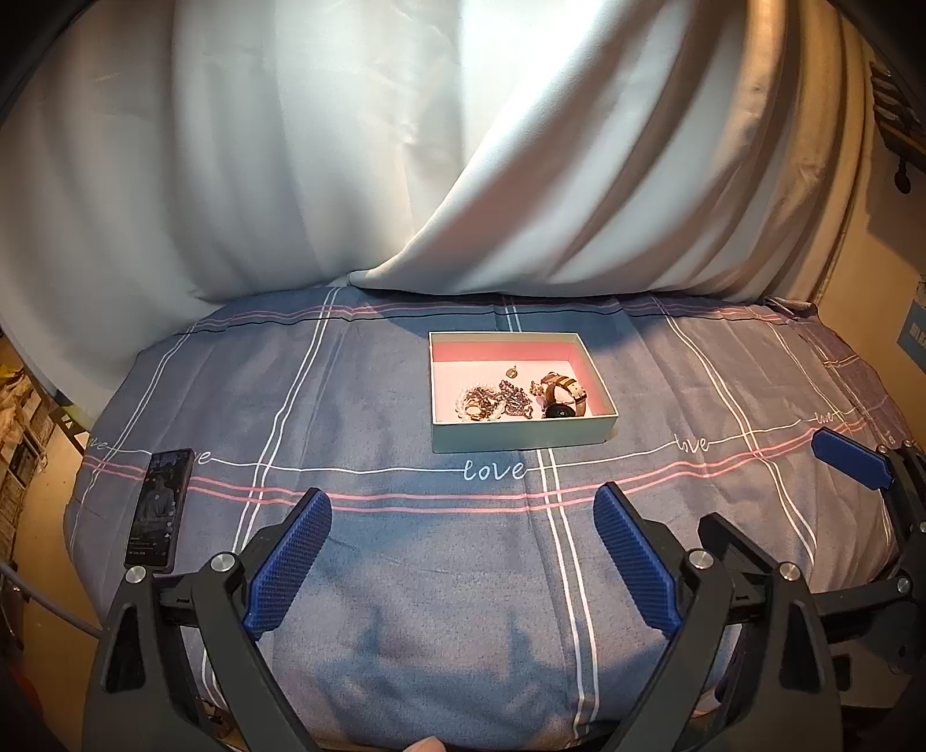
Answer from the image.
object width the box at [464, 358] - 21 centimeters.
